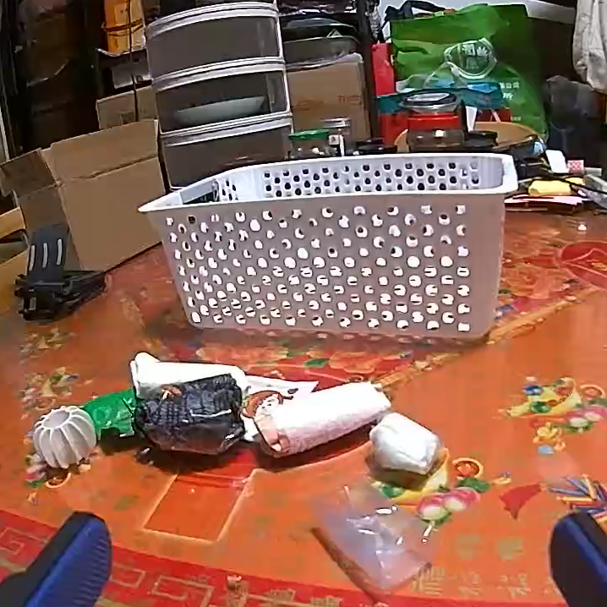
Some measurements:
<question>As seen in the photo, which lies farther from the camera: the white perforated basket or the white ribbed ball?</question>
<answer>the white perforated basket</answer>
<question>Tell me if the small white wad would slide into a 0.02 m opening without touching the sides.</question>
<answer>no</answer>
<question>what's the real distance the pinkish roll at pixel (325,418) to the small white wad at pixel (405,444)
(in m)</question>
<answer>0.051 m</answer>
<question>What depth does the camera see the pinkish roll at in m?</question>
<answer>0.295 m</answer>
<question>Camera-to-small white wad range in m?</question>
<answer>0.270 m</answer>
